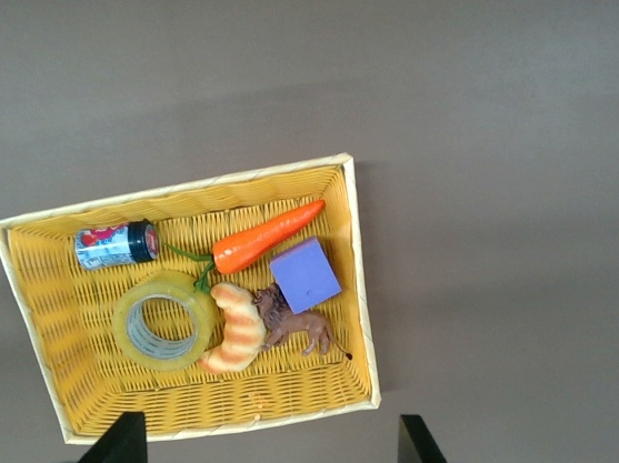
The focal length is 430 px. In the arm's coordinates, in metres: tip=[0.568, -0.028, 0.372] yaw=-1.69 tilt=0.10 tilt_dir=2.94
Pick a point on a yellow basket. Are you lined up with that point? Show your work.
Yellow basket: pixel (360, 278)
Going straight down, the gripper lands at: (294, 262)
Error right in the image ≈ 0.071 m
Error up in the image ≈ -0.016 m
Image right, in the arm's axes = (cos(yaw), sin(yaw)) = (cos(-1.69), sin(-1.69)) = (-0.119, -0.993)
Image up, in the arm's axes = (-sin(yaw), cos(yaw)) = (0.993, -0.119)
Move = error right × image right + error up × image up = 0.071 × (-0.119, -0.993) + (-0.016) × (0.993, -0.119) = (-0.024, -0.069) m
Target = tip + move = (0.568, -0.028) + (-0.024, -0.069) = (0.544, -0.097) m
Distance to move = √((-0.024)² + (-0.069)²) = 0.073 m
Lined up (within 0.02 m)? 0.073 ≥ 0.02, so no
